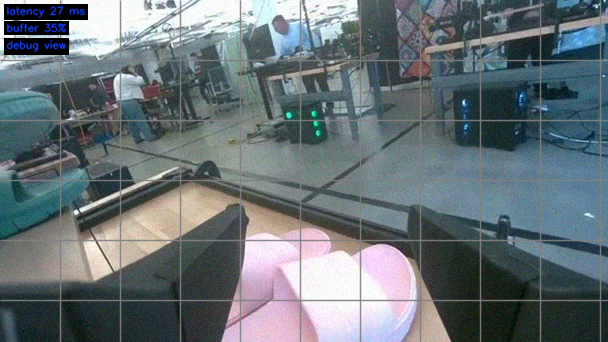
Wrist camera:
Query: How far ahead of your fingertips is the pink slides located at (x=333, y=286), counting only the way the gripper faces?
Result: 110 mm in the pointing direction.
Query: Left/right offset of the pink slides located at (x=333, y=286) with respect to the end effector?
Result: My estimate is 16 mm to the right.
